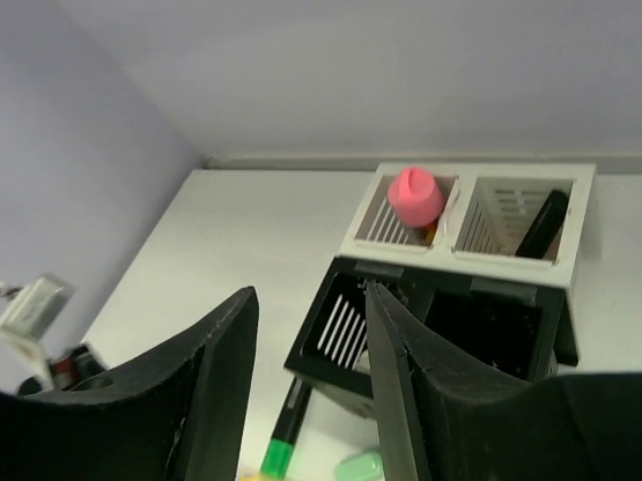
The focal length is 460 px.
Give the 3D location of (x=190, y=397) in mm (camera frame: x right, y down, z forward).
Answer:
(-21, 25, 73)

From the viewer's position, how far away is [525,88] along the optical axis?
47.0 centimetres

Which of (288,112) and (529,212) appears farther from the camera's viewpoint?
(288,112)

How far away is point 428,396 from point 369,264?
0.32m

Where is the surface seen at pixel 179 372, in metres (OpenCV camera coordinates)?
(-0.024, 0.023, 0.079)

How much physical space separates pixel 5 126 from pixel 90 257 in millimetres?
232

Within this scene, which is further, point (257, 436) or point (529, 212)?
point (257, 436)

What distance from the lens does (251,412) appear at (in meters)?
0.51

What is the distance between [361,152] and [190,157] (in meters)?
0.38

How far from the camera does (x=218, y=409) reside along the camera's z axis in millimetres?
91

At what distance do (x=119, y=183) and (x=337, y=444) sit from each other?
58.2cm

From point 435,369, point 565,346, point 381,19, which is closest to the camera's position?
point 435,369

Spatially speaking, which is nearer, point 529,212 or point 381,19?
point 529,212

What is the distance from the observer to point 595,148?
49.3 cm

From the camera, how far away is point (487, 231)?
40.3 cm

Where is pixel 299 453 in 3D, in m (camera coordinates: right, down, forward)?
(-0.022, 0.211, 0.452)

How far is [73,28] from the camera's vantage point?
2.306 ft

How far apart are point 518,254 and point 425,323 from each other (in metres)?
0.11

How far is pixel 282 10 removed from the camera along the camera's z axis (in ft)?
1.72

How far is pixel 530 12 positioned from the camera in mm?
401

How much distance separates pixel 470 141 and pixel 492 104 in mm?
69

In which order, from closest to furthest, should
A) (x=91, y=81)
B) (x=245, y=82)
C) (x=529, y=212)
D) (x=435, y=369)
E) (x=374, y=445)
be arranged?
(x=435, y=369)
(x=529, y=212)
(x=374, y=445)
(x=245, y=82)
(x=91, y=81)

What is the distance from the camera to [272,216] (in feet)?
2.24
